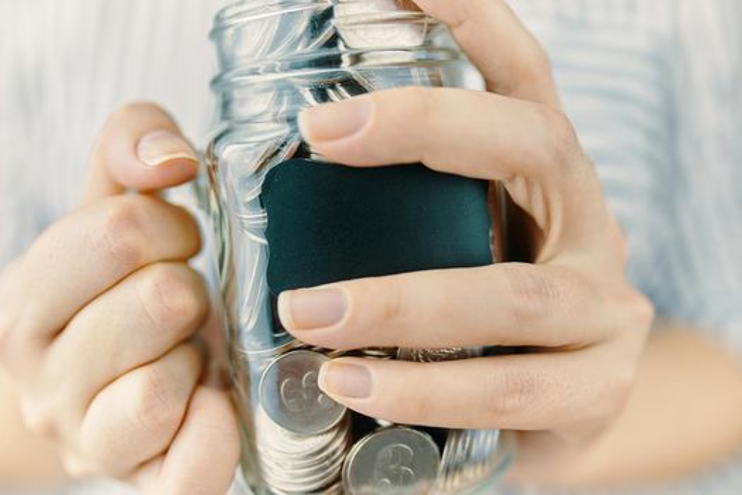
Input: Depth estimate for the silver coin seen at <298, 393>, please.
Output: 12.0 in
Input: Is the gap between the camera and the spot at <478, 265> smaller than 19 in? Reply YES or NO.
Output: YES
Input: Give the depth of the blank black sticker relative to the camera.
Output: 11.5 in
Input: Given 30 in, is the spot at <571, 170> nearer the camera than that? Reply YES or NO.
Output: YES
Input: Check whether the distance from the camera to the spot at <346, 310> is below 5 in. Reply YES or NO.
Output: NO
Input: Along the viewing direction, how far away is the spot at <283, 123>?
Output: 12.0 in
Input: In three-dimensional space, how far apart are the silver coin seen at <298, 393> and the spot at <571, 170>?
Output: 3.7 in
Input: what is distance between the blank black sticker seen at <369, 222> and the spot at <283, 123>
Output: 1.4 in
